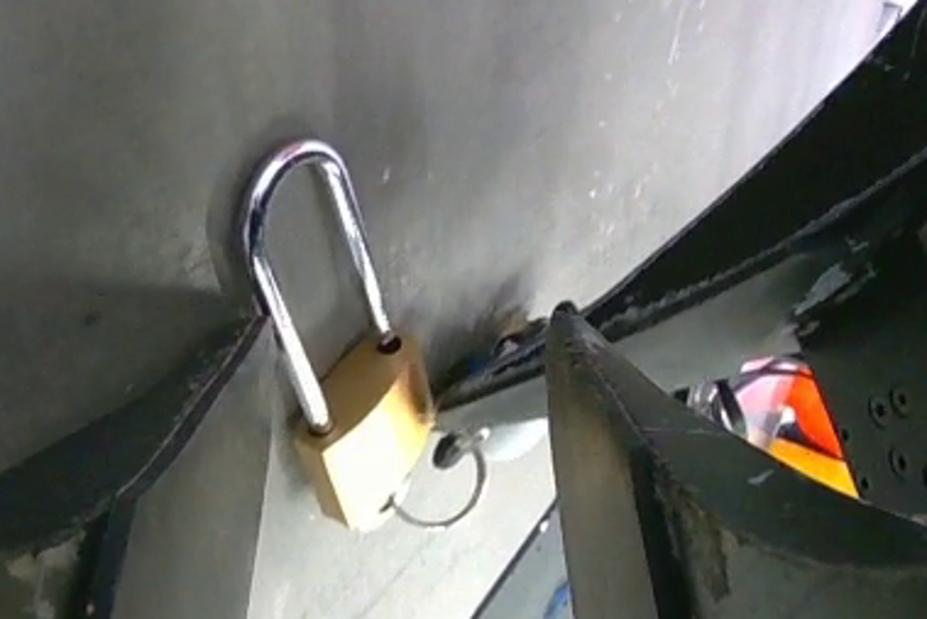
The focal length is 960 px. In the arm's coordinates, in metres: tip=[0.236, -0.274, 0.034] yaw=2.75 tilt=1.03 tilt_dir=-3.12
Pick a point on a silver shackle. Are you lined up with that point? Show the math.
Silver shackle: at (294, 155)
Going straight down, the gripper lands at: (295, 297)
Offset right in the picture ≈ 0.000 m
Offset up in the picture ≈ 0.027 m
Picture right, in the arm's axes = (cos(yaw), sin(yaw)) = (cos(2.75), sin(2.75)) = (-0.924, 0.382)
Picture up, in the arm's axes = (-sin(yaw), cos(yaw)) = (-0.382, -0.924)
Move = offset right × picture right + offset up × picture up = 0.000 × (-0.924, 0.382) + 0.027 × (-0.382, -0.924) = (-0.010, -0.025) m
Goal = tip + move = (0.236, -0.274) + (-0.010, -0.025) = (0.226, -0.299) m
Distance to move = √((-0.010)² + (-0.025)²) = 0.027 m
Lined up (within 0.02 m)? 0.027 ≥ 0.02, so no
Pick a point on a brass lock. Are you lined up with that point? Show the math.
Brass lock: at (365, 426)
Going straight down, the gripper lands at: (295, 297)
Offset right in the picture ≈ 0.005 m
Offset up in the picture ≈ -0.028 m
Picture right, in the arm's axes = (cos(yaw), sin(yaw)) = (cos(2.75), sin(2.75)) = (-0.924, 0.382)
Picture up, in the arm's axes = (-sin(yaw), cos(yaw)) = (-0.382, -0.924)
Move = offset right × picture right + offset up × picture up = 0.005 × (-0.924, 0.382) + (-0.028) × (-0.382, -0.924) = (0.006, 0.028) m
Goal = tip + move = (0.236, -0.274) + (0.006, 0.028) = (0.242, -0.246) m
Distance to move = √(0.006² + 0.028²) = 0.029 m
Lined up (within 0.02 m)? 0.029 ≥ 0.02, so no
